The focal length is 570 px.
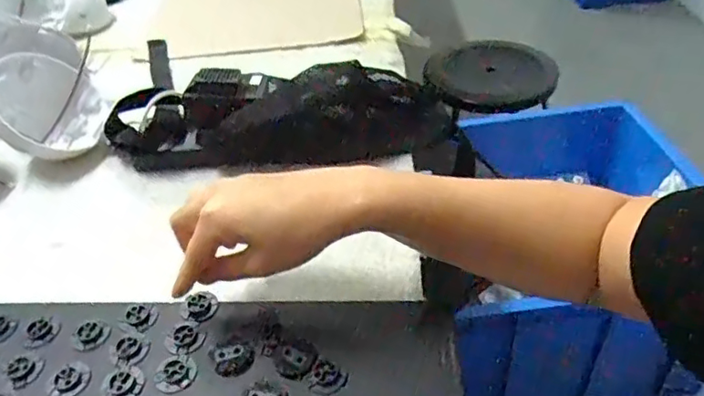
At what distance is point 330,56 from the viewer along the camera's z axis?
74.2 cm

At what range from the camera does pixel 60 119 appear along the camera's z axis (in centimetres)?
61.3

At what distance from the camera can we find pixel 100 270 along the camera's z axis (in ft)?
1.587

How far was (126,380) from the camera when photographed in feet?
1.253

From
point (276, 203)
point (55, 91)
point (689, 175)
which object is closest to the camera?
point (276, 203)

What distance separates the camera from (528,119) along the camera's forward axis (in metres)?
1.032

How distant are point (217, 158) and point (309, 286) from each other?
18.5cm

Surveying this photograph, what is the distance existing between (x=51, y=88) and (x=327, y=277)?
0.381 meters

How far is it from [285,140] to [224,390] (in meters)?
0.259

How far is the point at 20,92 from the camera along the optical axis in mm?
589

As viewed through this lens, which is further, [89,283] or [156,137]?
[156,137]

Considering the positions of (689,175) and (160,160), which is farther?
(689,175)

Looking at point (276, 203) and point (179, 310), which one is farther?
point (179, 310)

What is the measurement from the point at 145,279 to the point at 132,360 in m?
0.091

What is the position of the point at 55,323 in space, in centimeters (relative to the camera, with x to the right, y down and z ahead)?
(-22.0, 9.3, 42.1)

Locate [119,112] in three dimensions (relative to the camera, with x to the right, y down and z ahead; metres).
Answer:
(-0.228, -0.083, 0.556)

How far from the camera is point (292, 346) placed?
0.390 m

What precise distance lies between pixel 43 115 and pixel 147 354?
34.3cm

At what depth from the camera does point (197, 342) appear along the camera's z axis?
40.1 cm

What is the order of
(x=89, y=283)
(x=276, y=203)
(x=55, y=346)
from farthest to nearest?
1. (x=89, y=283)
2. (x=55, y=346)
3. (x=276, y=203)

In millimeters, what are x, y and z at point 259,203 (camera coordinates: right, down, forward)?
(-57, 3, 350)

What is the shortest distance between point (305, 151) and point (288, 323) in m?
0.208

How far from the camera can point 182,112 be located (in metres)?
0.541
